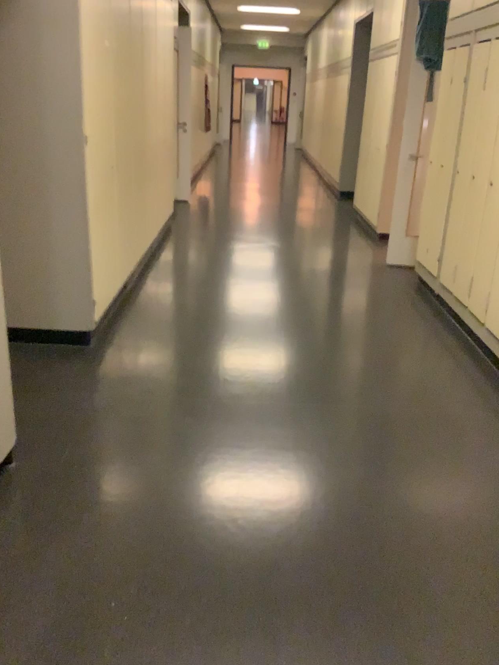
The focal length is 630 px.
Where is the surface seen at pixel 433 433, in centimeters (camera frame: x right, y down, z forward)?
(83, 46, 286)

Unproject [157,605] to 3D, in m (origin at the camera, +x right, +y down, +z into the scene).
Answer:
(-0.27, 0.79, 1.83)

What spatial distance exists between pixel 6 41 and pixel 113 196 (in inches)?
44.7

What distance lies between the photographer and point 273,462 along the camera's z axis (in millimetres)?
2588

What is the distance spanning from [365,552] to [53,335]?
2.27 meters

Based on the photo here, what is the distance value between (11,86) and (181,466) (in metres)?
2.10

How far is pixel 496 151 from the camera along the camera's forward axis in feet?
11.8

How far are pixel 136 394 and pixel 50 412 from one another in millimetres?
418

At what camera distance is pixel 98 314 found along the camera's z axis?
382 cm

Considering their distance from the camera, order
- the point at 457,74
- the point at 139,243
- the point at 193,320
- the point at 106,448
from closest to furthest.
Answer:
the point at 106,448
the point at 193,320
the point at 457,74
the point at 139,243

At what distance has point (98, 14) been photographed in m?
3.45

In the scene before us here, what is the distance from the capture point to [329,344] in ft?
12.5

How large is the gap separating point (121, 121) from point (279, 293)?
161 cm

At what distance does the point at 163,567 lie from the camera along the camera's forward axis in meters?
1.98

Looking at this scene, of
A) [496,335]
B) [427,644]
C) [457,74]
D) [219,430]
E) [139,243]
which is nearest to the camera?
[427,644]

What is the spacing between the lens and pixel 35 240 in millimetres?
3478

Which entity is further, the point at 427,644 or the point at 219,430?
the point at 219,430

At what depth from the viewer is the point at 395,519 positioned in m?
2.26

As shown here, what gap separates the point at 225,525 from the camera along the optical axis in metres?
2.19

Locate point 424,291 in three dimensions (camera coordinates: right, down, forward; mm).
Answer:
(1377, -326, 4974)

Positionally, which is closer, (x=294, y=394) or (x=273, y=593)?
(x=273, y=593)

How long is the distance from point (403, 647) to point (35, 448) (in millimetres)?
1591

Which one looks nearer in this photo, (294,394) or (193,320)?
(294,394)
